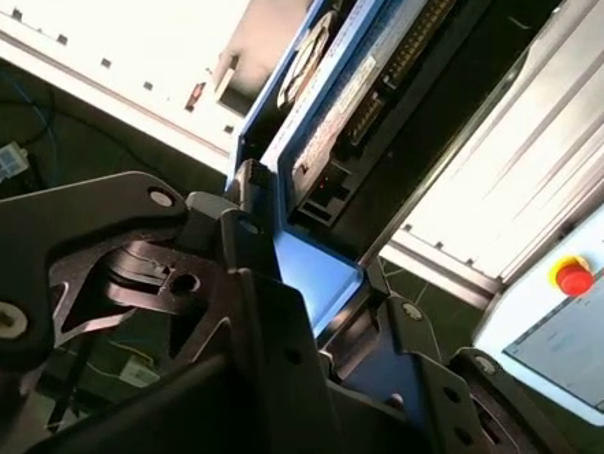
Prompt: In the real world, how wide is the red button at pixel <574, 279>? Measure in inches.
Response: 1.3 in

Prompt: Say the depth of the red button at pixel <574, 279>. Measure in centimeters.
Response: 49.2 cm

